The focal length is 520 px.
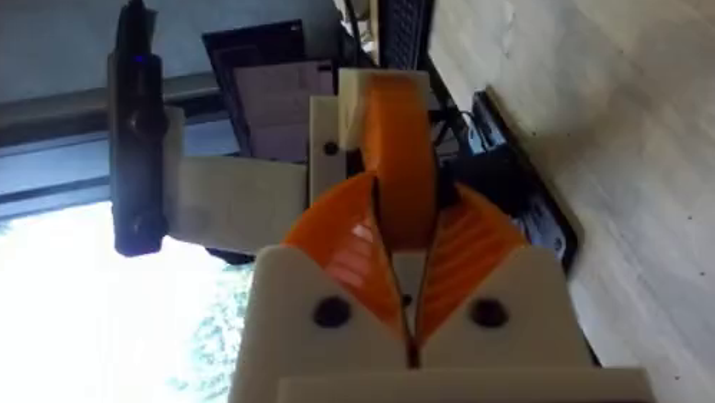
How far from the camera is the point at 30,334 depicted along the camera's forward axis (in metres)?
3.34

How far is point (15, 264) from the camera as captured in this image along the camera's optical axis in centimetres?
359.1

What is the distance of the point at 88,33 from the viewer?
356.2 centimetres

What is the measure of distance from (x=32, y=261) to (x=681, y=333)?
4.04 metres

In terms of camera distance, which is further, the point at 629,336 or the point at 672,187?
the point at 629,336

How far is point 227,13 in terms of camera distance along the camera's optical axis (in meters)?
3.47

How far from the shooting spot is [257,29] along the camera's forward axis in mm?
2206

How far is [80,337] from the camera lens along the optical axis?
3.36 meters

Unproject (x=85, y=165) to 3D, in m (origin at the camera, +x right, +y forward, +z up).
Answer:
(-1.920, 3.879, 0.259)

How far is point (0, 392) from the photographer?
3.16m

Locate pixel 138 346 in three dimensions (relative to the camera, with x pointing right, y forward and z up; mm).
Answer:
(-1327, 3358, -879)

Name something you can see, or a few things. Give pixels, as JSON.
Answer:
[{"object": "holder", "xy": [325, 142]}]

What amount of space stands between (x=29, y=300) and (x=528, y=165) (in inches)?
148.41

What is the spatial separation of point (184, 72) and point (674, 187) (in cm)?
370.1

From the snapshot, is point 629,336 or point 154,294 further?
point 154,294

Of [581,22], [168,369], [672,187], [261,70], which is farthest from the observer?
[168,369]

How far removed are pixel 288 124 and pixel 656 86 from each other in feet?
3.70

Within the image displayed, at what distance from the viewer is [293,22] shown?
87.20 inches
